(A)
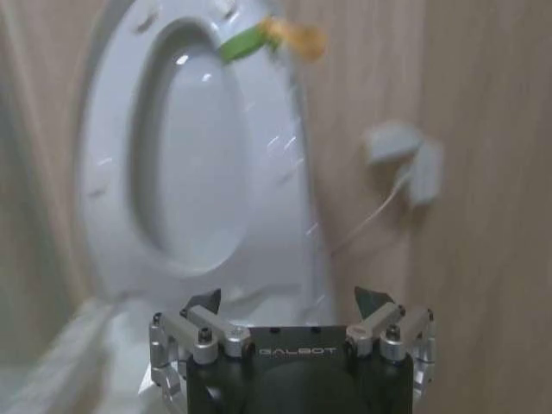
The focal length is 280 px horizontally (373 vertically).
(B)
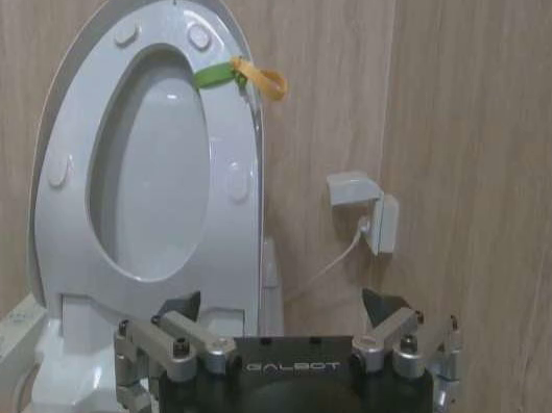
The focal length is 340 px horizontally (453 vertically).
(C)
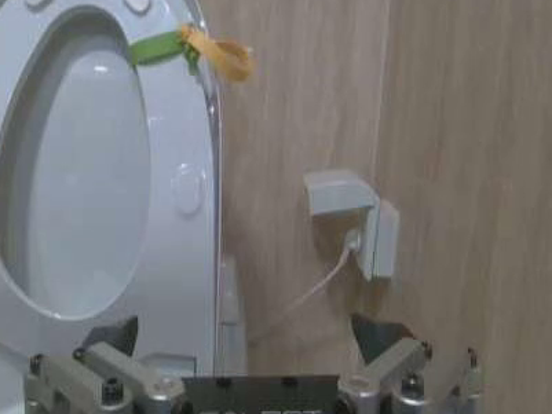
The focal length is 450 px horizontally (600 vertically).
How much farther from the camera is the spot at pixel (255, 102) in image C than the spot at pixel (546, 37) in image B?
0.47 metres
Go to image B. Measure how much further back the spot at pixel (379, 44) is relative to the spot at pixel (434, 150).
0.18 metres
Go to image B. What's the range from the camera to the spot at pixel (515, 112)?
0.44 metres
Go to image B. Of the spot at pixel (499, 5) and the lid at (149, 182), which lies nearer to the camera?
The spot at pixel (499, 5)
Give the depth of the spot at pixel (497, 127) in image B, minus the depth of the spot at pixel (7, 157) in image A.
-0.29 metres
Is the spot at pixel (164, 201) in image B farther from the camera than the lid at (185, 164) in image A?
Yes
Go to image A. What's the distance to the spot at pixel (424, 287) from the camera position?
0.76 metres
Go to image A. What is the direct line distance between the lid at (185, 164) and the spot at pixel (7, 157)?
0.66 metres
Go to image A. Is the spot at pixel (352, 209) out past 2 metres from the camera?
No
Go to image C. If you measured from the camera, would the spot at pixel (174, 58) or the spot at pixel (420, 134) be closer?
The spot at pixel (174, 58)
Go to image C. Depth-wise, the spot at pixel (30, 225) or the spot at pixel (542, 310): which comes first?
The spot at pixel (542, 310)
